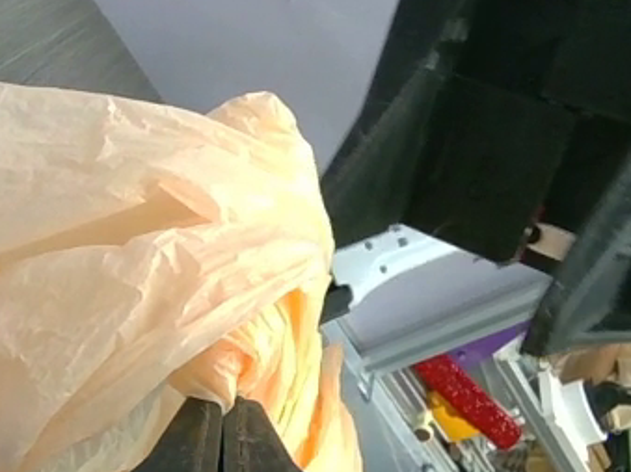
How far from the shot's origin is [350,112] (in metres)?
0.757

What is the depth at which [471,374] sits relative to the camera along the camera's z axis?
1.079m

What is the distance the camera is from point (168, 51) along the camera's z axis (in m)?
0.751

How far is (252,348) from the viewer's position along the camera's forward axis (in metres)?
0.140

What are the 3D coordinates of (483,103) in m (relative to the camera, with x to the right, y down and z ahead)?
(0.050, -0.040, 0.254)

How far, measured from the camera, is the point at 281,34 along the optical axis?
0.732m

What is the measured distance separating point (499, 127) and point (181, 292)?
0.478 ft

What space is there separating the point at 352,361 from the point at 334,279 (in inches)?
15.41

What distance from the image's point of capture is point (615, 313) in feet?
0.723

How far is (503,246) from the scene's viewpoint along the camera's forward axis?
0.256 m

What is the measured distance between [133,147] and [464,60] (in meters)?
0.138

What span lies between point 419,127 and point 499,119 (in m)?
0.027

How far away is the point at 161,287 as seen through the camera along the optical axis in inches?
5.33

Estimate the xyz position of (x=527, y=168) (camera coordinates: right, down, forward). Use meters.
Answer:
(0.063, -0.020, 0.251)

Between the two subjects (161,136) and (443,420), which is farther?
(443,420)

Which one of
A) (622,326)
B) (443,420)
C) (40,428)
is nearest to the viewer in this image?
(40,428)

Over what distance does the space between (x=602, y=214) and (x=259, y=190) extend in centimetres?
8.2

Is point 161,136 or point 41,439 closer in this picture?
point 41,439

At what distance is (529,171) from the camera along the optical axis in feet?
0.823

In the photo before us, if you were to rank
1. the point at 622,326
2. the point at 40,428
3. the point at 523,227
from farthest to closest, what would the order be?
the point at 523,227 → the point at 622,326 → the point at 40,428

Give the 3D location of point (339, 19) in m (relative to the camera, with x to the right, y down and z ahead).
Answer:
(0.018, -0.186, 0.721)

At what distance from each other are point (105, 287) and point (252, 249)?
0.028 meters

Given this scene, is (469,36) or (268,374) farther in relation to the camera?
(469,36)
